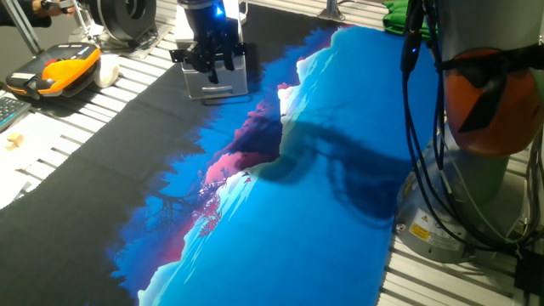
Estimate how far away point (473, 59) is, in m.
0.473
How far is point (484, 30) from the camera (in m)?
0.456
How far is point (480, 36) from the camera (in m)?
0.461
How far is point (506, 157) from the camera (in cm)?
49.8
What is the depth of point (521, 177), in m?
0.656
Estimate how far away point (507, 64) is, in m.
0.454
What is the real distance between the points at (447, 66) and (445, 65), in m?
0.005
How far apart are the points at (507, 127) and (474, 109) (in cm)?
4.3
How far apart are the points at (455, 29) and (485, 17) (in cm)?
3.8
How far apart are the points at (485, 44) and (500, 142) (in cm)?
12.2
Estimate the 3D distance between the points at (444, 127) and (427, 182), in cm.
16.3
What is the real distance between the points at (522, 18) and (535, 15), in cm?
1.4
